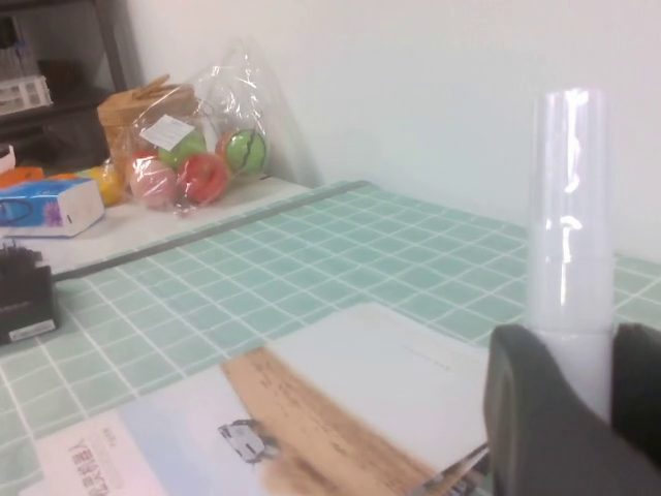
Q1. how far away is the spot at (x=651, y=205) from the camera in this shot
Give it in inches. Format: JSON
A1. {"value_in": 24.1}

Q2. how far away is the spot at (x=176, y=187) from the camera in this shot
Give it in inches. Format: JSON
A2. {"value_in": 39.4}

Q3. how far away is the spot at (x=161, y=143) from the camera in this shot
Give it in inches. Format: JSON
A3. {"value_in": 41.4}

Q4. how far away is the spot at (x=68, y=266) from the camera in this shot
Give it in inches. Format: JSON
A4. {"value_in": 31.3}

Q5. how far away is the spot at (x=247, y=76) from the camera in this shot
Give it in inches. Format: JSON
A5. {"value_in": 46.3}

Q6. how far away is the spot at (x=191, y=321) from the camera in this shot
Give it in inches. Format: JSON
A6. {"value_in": 23.9}

